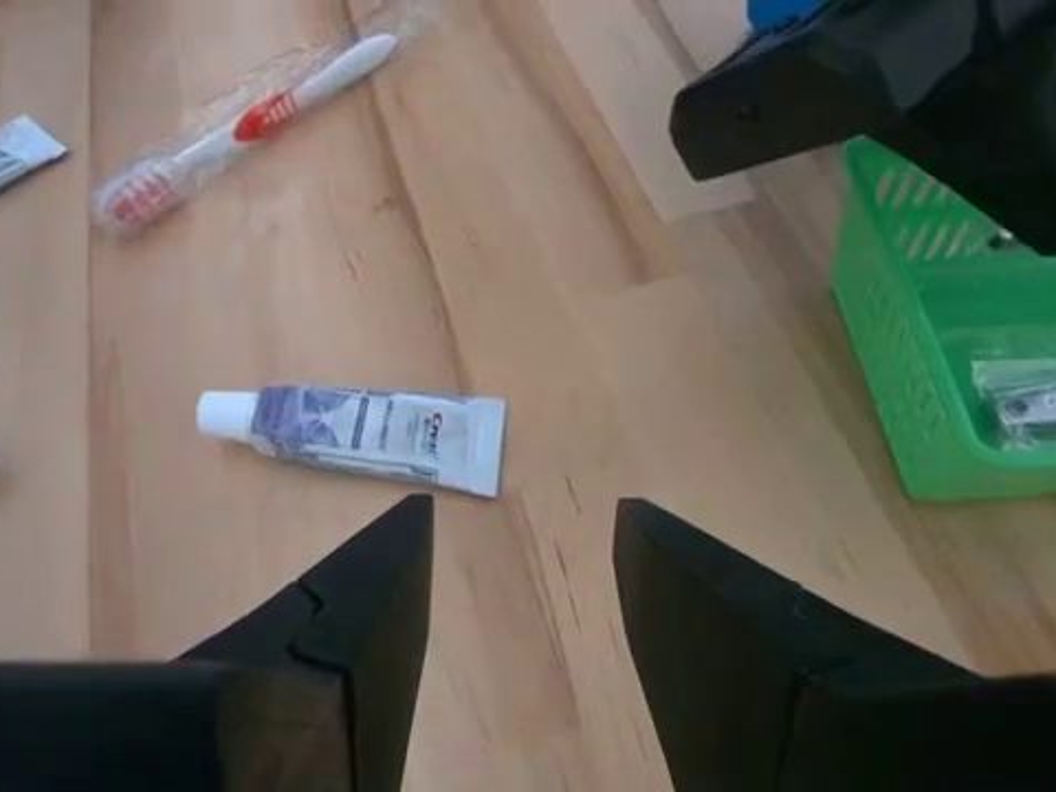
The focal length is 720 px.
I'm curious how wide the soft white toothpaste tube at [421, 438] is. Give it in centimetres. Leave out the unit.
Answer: 3
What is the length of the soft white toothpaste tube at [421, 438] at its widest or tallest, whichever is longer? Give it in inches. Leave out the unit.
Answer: 4
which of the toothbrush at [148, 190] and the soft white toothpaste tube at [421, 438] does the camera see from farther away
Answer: toothbrush
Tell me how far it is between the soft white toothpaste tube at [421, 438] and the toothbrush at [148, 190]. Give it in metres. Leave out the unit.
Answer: 0.17
